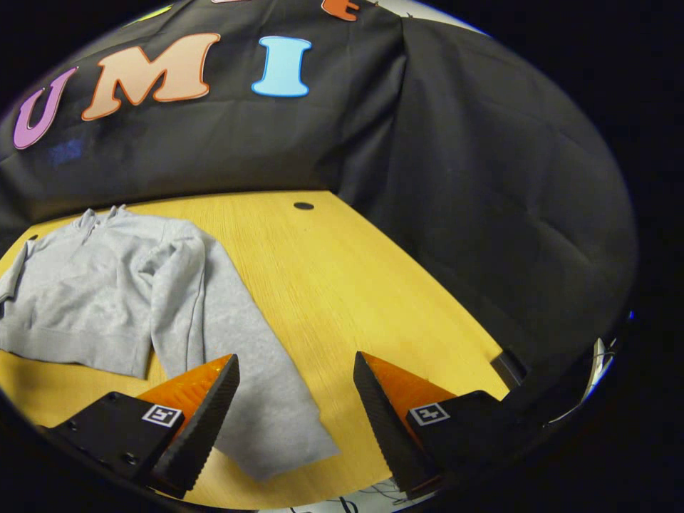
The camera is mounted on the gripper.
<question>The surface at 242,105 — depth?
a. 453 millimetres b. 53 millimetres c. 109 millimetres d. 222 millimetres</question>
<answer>a. 453 millimetres</answer>
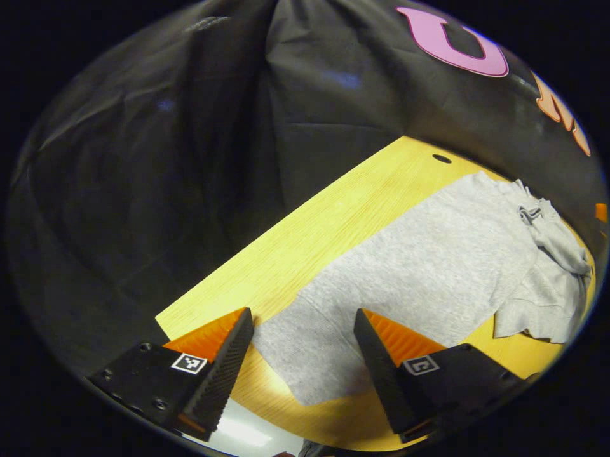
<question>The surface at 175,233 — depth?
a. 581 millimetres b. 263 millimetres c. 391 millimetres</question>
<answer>c. 391 millimetres</answer>
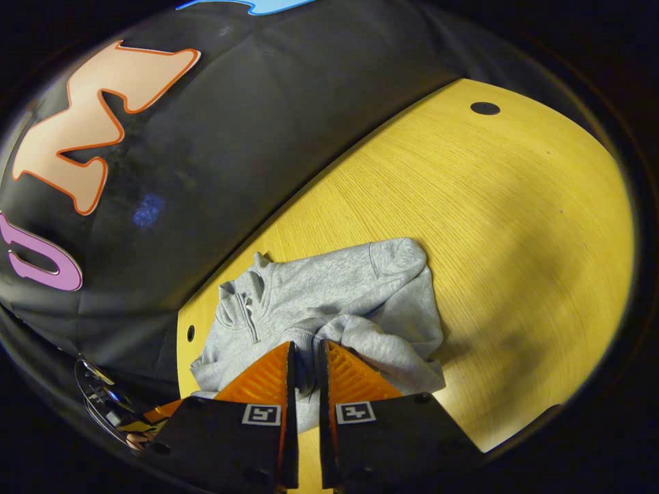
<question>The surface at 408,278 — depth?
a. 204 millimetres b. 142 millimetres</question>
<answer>a. 204 millimetres</answer>
